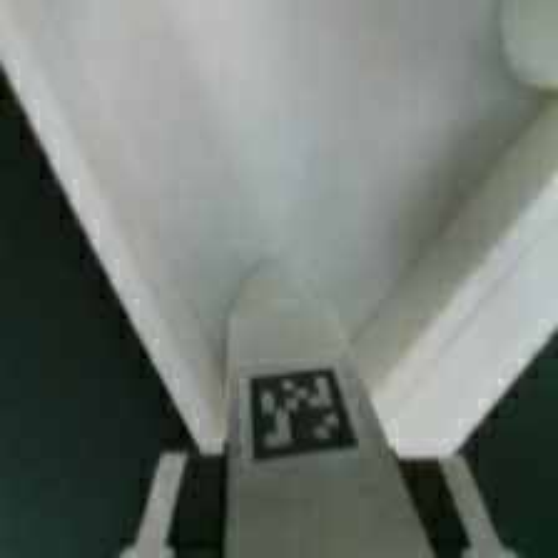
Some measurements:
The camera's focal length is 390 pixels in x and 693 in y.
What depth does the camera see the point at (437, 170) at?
0.143m
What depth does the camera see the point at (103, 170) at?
0.112m
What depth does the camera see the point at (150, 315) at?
0.111m
